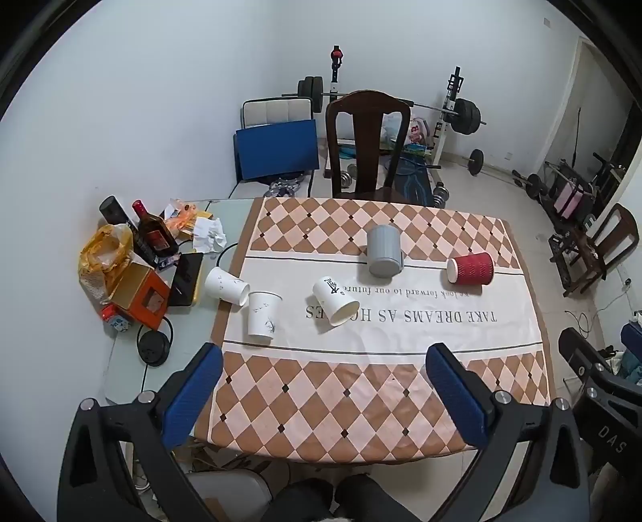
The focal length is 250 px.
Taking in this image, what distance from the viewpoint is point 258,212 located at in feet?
2.319

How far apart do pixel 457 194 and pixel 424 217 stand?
5.299 ft

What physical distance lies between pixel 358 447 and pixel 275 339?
28.2cm

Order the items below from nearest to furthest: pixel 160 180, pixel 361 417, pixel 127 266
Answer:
1. pixel 361 417
2. pixel 127 266
3. pixel 160 180

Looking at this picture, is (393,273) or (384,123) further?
(384,123)

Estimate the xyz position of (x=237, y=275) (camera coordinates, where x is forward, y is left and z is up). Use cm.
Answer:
(58.4, 21.3, -1.0)

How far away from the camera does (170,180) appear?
0.676 metres

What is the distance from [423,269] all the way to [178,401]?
614mm

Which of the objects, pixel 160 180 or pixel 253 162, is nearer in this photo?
pixel 160 180

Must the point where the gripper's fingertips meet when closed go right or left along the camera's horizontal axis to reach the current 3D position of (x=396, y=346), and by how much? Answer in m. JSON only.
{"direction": "right", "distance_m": 0.155}

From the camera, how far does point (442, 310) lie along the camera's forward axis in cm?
53.0

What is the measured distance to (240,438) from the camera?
1.229ft

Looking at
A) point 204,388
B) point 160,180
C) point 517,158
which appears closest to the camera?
point 204,388

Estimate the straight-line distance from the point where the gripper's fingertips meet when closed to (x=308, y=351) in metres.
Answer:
0.377

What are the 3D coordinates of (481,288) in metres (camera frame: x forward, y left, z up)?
(0.560, -0.424, -0.046)

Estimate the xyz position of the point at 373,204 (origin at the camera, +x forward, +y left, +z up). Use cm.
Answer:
(72.5, -15.4, 20.4)

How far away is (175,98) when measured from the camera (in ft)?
1.848

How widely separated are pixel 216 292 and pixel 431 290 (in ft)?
1.640

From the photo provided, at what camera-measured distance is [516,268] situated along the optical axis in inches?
23.41

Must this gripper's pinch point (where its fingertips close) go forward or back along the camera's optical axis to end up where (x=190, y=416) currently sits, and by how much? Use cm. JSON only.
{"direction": "back", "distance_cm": 5.7}

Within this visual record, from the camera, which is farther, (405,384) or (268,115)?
(268,115)

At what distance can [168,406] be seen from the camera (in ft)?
0.209

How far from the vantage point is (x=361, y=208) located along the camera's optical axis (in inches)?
28.07

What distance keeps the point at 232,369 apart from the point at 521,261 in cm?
88.5

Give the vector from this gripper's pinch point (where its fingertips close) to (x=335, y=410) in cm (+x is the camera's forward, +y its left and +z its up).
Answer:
(28.5, -2.4, -23.2)

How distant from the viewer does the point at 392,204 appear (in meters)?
0.728

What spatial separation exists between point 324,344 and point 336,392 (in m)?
0.106
